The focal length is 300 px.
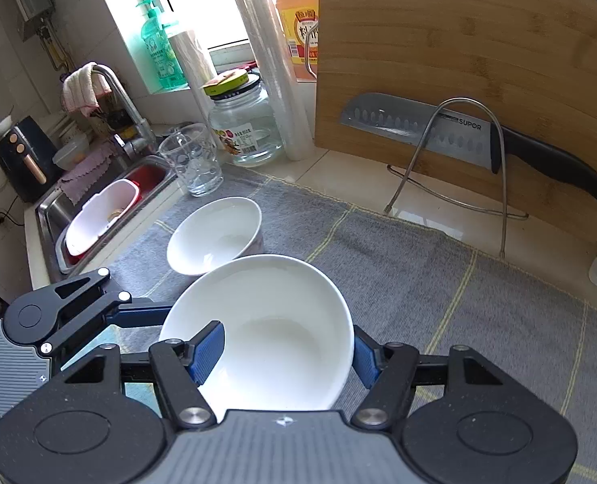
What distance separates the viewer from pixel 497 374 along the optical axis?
6.4 cm

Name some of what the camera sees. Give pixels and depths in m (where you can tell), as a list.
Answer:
- drinking glass [192, 163]
- sink [101, 217]: 0.585 m

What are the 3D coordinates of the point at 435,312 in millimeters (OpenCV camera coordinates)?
(123, 61, 241)

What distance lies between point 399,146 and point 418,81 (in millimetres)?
74

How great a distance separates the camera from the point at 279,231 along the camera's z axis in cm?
34.9

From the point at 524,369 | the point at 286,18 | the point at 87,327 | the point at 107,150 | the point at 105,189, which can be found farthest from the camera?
the point at 107,150

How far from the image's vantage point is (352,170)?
40.4cm

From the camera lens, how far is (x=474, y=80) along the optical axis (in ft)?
0.691

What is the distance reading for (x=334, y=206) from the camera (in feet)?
1.152

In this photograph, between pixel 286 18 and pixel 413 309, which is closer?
pixel 413 309

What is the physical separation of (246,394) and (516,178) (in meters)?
0.280

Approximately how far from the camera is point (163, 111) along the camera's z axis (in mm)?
728

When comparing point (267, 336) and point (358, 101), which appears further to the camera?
point (358, 101)

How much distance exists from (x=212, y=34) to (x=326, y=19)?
1.606 ft

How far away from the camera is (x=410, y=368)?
7.5 centimetres

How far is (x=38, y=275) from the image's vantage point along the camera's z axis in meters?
0.449

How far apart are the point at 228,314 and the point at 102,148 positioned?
104.1 cm

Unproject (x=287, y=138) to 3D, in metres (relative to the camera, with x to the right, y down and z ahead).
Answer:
(-0.015, -0.156, 0.432)
